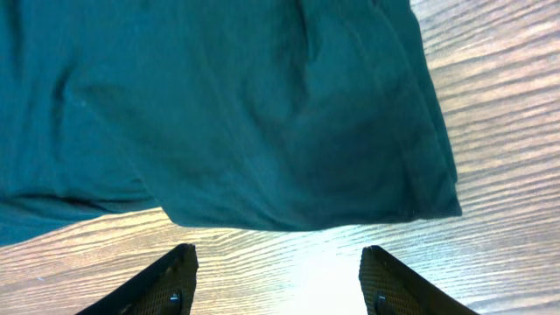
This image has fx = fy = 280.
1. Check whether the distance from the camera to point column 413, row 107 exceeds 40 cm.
no
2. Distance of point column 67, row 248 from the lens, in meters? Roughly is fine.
0.29 m
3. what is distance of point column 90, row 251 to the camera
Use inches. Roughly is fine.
11 in
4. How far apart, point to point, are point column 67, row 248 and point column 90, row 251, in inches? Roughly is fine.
1 in
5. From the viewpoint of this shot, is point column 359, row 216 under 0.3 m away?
yes
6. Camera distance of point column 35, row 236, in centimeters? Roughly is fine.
29 cm
